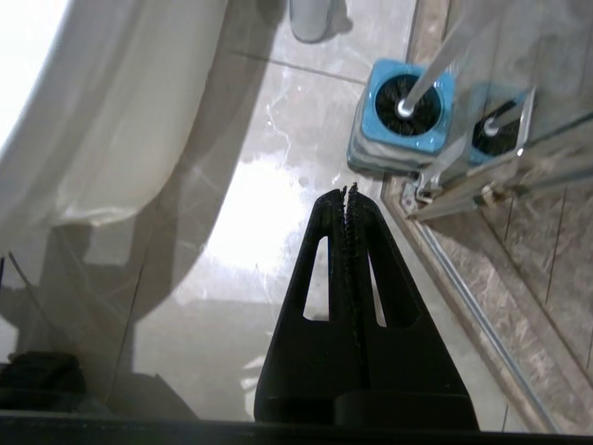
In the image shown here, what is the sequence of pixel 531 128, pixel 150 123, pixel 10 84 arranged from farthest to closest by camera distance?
pixel 150 123 > pixel 531 128 > pixel 10 84

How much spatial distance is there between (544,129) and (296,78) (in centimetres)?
45.6

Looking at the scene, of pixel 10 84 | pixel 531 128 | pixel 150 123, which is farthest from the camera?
pixel 150 123

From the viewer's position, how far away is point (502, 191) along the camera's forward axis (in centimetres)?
35.0

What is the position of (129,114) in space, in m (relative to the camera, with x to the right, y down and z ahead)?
(-0.202, -0.131, 0.472)

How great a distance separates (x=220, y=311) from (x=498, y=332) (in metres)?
0.425

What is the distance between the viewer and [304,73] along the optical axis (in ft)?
2.162

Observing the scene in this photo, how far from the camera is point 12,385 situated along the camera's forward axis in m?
0.484

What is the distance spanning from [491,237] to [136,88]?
538mm

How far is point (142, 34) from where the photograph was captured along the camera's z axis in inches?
14.98

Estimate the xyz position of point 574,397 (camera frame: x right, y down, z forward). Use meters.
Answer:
(0.414, 0.260, 0.570)

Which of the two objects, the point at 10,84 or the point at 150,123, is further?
the point at 150,123

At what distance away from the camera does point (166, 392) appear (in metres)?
0.612

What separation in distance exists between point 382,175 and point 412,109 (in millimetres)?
182

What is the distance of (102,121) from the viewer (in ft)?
1.201

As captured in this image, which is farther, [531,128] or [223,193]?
[223,193]

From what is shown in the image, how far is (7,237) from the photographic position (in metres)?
0.296

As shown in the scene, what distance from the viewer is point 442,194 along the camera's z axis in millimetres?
466

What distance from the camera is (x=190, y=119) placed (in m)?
0.640

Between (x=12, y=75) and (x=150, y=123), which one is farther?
(x=150, y=123)

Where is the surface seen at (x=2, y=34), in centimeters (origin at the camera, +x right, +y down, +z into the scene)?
(-17.6, -11.2, 23.4)

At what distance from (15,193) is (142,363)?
0.426 meters

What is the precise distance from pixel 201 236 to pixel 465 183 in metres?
0.407
